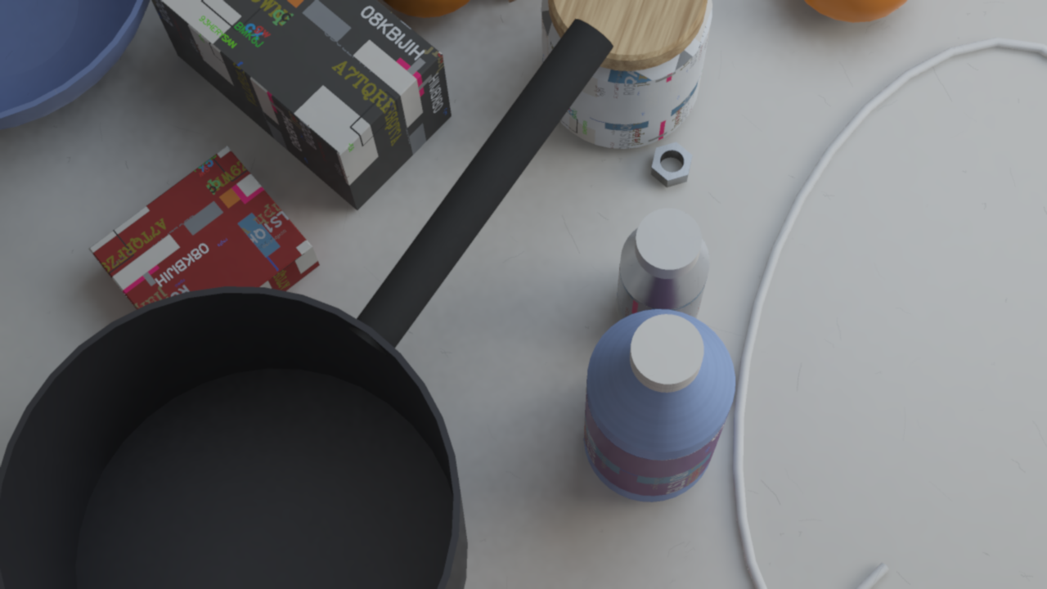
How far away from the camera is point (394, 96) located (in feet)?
2.680

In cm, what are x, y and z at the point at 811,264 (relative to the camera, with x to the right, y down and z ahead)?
(14.8, -1.5, 86.3)

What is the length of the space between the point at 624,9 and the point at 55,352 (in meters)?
0.336

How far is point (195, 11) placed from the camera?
834 millimetres

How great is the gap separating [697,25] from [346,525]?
0.967ft

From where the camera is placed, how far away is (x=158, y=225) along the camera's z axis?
846mm

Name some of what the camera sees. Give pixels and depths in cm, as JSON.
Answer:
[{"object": "box", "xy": [206, 238], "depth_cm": 84.4}]

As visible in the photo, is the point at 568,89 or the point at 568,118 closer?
the point at 568,89

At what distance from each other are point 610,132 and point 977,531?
0.269 m

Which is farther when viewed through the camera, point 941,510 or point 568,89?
point 941,510

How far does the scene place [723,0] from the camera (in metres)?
0.913

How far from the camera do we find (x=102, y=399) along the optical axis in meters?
0.785

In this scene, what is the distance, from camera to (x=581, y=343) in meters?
0.853

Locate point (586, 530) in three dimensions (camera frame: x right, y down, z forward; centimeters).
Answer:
(3.1, 11.5, 82.2)

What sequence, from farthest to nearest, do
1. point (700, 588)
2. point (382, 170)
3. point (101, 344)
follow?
point (382, 170)
point (700, 588)
point (101, 344)

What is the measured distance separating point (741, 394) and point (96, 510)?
1.061 feet

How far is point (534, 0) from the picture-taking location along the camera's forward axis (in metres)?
0.915

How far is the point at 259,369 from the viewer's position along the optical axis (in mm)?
847
